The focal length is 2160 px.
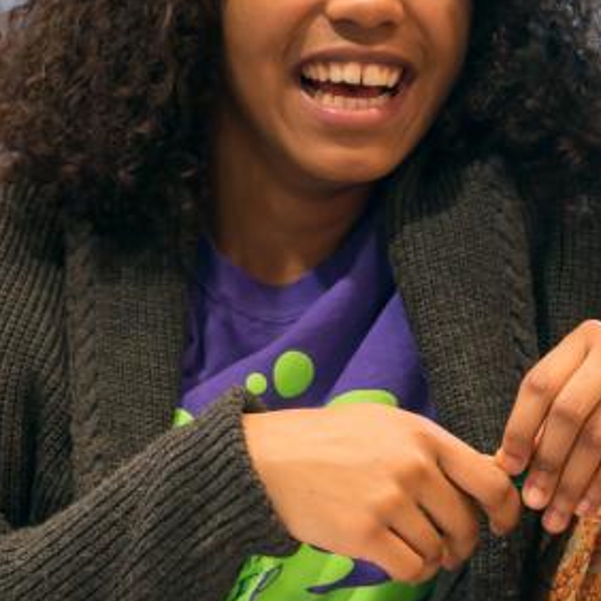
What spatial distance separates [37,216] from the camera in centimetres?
160

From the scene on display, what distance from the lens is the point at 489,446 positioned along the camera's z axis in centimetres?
148

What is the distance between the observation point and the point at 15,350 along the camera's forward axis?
5.02 ft

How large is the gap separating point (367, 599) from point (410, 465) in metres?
0.23

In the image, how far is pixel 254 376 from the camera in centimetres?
154

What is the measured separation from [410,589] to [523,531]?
9 cm

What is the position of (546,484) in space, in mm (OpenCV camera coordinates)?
(154, 115, 1347)

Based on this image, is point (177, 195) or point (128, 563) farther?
point (177, 195)

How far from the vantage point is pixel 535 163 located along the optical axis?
1.62 metres

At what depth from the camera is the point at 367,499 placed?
4.24 ft

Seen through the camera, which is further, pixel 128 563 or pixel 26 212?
pixel 26 212

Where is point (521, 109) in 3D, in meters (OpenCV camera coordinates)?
(0.16, -0.14, 1.60)

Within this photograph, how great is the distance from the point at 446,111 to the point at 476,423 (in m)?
0.28

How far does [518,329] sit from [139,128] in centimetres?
32

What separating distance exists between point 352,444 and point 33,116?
0.45 meters

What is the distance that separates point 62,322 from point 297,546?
29 centimetres

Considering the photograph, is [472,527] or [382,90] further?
[382,90]

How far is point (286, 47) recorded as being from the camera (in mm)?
1594

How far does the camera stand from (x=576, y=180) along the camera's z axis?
5.27 feet

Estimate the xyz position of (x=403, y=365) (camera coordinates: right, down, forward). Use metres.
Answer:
(0.07, 0.05, 1.56)

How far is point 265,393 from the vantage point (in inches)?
61.0
